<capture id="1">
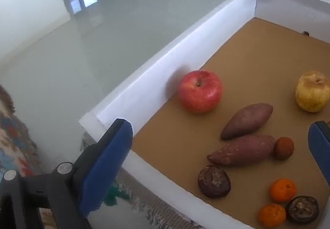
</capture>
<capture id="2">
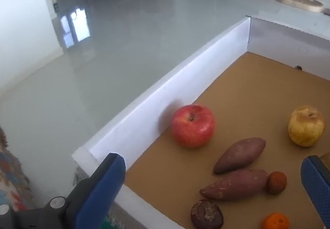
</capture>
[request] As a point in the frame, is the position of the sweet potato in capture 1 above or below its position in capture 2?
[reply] Above.
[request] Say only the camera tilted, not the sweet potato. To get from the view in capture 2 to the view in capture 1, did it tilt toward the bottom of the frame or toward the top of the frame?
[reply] Toward the bottom of the frame.
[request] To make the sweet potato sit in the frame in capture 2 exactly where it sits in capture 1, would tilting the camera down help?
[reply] Yes.
